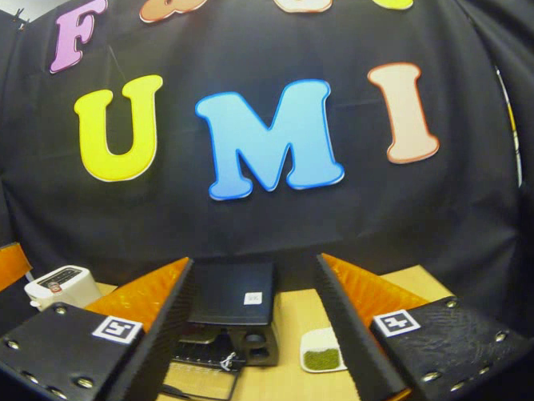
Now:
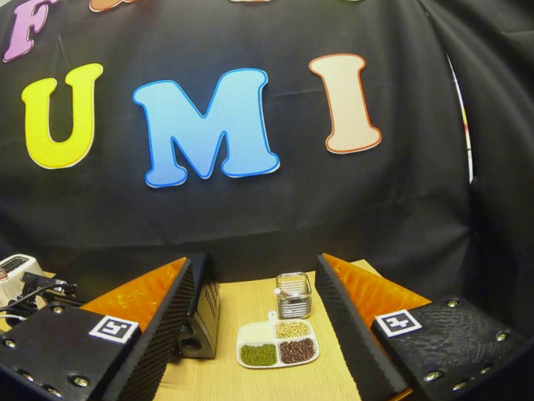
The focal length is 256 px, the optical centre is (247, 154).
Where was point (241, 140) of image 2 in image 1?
[306, 151]
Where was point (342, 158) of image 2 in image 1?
[402, 168]
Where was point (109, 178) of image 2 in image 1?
[171, 191]
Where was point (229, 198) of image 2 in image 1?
[294, 209]
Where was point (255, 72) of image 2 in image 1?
[318, 83]
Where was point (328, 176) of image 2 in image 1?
[390, 185]
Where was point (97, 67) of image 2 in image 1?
[157, 79]
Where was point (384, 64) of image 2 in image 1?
[437, 72]
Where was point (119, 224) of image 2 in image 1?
[181, 236]
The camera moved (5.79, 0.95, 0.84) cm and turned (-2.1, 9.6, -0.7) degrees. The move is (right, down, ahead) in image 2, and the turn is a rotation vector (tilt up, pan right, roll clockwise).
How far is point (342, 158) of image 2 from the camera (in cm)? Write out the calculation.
Match in image 1: (402, 168)
Lens distortion: too large to triangulate
Depth by eye ≈ 64.1 cm
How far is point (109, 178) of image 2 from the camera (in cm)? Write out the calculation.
Match in image 1: (171, 191)
Lens distortion: too large to triangulate
Depth by eye ≈ 60.0 cm
